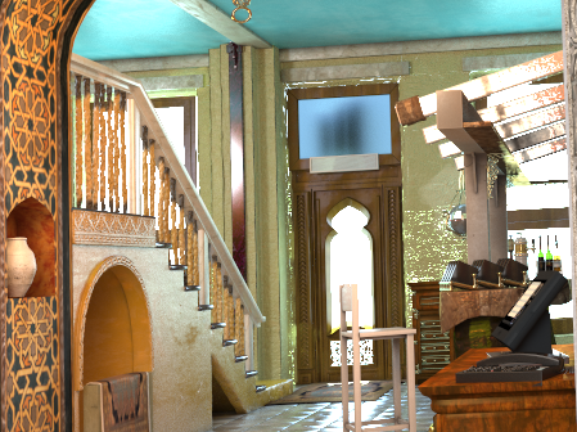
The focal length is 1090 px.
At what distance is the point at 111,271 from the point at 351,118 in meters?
6.14

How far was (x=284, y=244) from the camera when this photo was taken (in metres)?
14.7

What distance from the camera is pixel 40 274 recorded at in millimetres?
8007

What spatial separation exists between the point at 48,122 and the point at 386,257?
7220 mm

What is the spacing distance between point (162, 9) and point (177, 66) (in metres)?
2.52

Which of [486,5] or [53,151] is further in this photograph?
[486,5]

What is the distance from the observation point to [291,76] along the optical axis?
48.4 ft

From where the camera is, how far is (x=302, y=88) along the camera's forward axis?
14901mm

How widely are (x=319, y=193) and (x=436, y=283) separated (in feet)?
7.40

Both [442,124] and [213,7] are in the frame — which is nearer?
[442,124]

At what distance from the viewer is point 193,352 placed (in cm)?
1046

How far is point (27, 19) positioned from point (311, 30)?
6.39 m

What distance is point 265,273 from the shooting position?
14.4 m

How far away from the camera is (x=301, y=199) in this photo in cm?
1484

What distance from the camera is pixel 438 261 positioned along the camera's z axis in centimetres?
1416

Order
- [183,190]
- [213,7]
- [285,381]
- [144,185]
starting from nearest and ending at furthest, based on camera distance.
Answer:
[144,185] < [183,190] < [213,7] < [285,381]

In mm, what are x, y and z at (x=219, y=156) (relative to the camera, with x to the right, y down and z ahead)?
(-843, -774, 14666)

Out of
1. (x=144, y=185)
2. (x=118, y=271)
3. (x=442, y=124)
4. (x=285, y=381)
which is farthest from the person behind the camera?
(x=285, y=381)

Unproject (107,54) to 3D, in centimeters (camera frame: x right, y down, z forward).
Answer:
(-229, -210, 1506)

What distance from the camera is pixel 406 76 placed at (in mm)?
14396

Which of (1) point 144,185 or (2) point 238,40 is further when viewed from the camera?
(2) point 238,40

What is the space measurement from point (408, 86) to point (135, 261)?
20.1 ft

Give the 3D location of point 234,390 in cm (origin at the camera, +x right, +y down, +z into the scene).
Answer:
(-47, 178, 1156)
